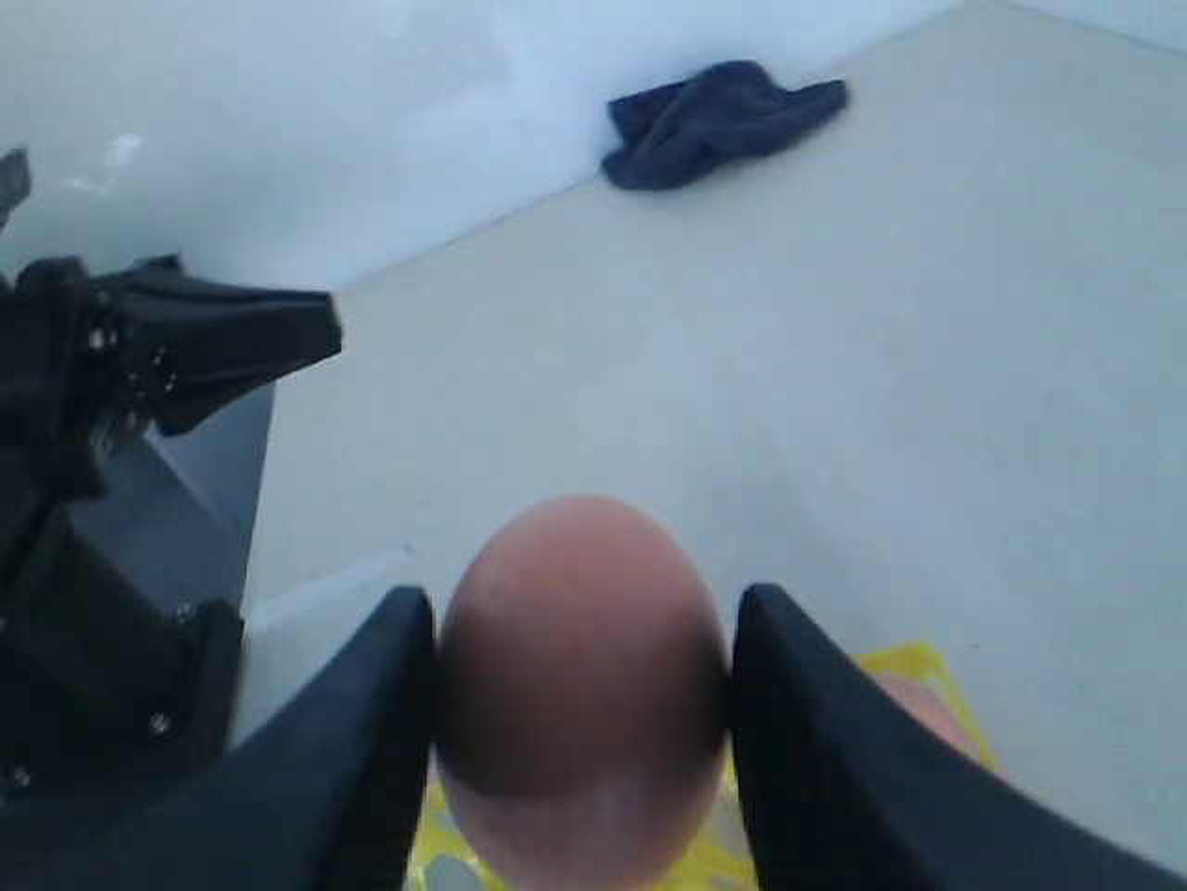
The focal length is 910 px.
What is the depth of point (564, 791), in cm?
7.4
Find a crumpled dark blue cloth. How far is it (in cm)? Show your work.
Pixel: (724, 121)
Opposite edges: (603, 159), (822, 81)
Apparent size = √((822 - 603)² + (159 - 81)²) = 232 px
Actual size ≈ 19.6 cm
Depth = focal length · actual size / apparent size = 910 · 19.6 / 232 = 76.9 cm
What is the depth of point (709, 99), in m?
0.75
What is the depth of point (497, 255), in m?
0.80
